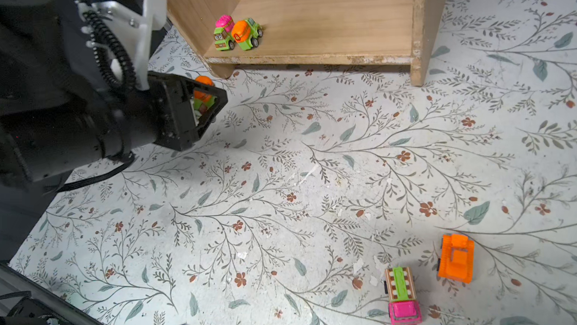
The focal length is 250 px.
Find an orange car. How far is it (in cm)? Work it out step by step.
Location: (455, 257)
Endpoints: (454, 280), (461, 234)
Span in the image = √((461 - 454)² + (280 - 234)²) = 47 px
Real span ≈ 4.3 cm
Distance from the camera = focal length × real span / span in the image = 250 × 4.3 / 47 = 22.9 cm
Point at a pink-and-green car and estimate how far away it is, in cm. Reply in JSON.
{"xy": [402, 295], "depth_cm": 23.6}
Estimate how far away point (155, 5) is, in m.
0.23
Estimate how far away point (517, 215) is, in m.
0.26
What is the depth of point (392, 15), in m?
0.35
